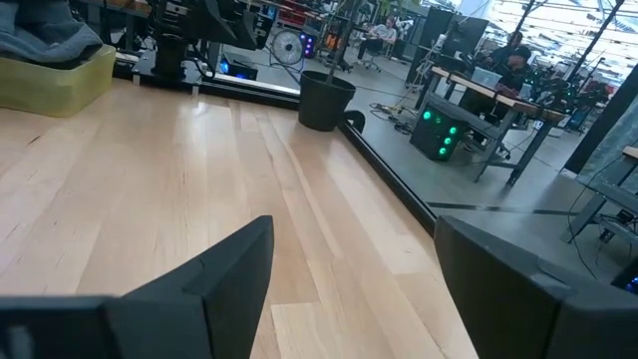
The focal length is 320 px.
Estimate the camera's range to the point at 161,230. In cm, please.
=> 28.6 cm
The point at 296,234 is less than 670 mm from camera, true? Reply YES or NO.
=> YES
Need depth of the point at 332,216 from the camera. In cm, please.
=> 38.8 cm
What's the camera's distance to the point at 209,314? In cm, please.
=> 6.4 cm
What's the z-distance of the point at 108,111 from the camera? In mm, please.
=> 429 mm
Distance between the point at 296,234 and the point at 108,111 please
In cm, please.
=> 31.1 cm
